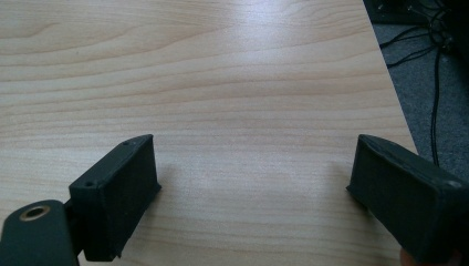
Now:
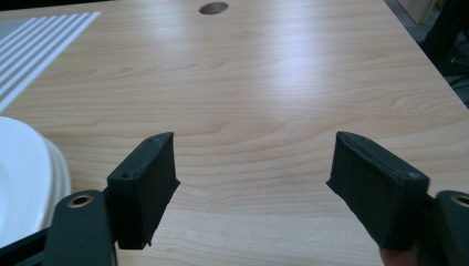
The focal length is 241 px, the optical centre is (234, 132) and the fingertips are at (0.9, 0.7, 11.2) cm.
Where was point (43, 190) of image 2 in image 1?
out of view
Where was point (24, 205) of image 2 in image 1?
out of view
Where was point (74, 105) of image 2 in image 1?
out of view
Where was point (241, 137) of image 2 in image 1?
[65, 44]
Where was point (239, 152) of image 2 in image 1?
[53, 63]
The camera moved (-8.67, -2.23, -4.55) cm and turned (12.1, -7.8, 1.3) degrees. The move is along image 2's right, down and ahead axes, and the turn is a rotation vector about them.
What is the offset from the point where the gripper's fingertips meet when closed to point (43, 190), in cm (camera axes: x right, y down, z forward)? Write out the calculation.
Same point in image 1: out of view, so can't triangulate
Depth by eye ~ 13.2 cm
Right of the camera = (x - centre x) * depth / focal length = (43 - 234) * 13.2 / 241 = -10.5 cm
Down from the camera = (y - centre y) * depth / focal length = (190 - 132) * 13.2 / 241 = 3.2 cm
From the fingertips = (right, down, depth) - fingertips = (-10.5, 3.2, 13.2) - (0.9, 0.7, 11.2) = (-11.4, 2.5, 2.0) cm
Would the fingertips close on that exact spot? no
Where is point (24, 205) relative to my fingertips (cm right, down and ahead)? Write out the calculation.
Same point in image 1: out of view, so can't triangulate
Depth by eye ~ 12.8 cm
Right of the camera = (x - centre x) * depth / focal length = (24 - 234) * 12.8 / 241 = -11.2 cm
Down from the camera = (y - centre y) * depth / focal length = (205 - 132) * 12.8 / 241 = 3.9 cm
From the fingertips = (right, down, depth) - fingertips = (-11.2, 3.9, 12.8) - (0.9, 0.7, 11.2) = (-12.1, 3.2, 1.6) cm
Would the fingertips close on that exact spot? no
